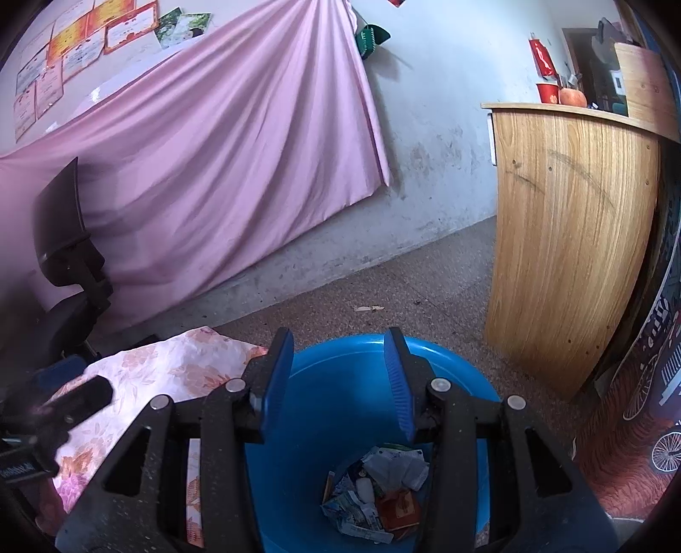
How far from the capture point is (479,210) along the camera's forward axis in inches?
58.27

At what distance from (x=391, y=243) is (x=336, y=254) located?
30.3 centimetres

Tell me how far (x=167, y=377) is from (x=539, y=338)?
30.73 inches

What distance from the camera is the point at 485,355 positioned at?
708 millimetres

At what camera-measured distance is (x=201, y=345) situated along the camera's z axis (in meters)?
0.30

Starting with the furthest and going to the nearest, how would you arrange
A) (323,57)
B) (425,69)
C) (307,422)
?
(425,69)
(323,57)
(307,422)

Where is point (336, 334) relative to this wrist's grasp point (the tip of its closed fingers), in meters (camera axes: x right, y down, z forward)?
(-0.002, 0.207, 0.835)

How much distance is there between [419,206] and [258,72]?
1.00 metres

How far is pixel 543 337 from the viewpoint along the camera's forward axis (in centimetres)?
50.0

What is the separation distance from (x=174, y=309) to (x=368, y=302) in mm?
888

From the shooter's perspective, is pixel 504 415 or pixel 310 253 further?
pixel 310 253

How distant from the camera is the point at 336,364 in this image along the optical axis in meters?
0.29

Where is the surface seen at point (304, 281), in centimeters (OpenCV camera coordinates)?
(-15.0, 5.3, 122.8)

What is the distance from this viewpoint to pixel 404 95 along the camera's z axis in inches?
40.39

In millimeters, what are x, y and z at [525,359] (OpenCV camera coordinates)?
(549, 260, 579)

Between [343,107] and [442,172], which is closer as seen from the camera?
[343,107]

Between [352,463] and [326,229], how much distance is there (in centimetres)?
96.0

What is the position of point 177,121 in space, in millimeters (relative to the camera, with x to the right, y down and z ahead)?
(-591, -555, 720)

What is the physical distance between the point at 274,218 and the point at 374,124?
0.57 metres

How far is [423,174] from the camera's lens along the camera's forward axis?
1231mm

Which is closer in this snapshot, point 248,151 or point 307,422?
point 307,422

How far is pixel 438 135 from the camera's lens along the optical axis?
1.17m

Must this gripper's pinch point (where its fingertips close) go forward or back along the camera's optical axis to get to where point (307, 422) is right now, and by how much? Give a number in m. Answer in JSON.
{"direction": "forward", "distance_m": 0.164}

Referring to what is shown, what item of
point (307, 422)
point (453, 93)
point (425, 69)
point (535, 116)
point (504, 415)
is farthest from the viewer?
point (453, 93)

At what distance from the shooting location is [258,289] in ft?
3.79

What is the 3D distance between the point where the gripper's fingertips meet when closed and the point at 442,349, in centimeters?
17.3

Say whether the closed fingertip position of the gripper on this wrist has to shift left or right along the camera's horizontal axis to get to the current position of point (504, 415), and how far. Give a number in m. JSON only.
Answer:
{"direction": "right", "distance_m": 0.052}
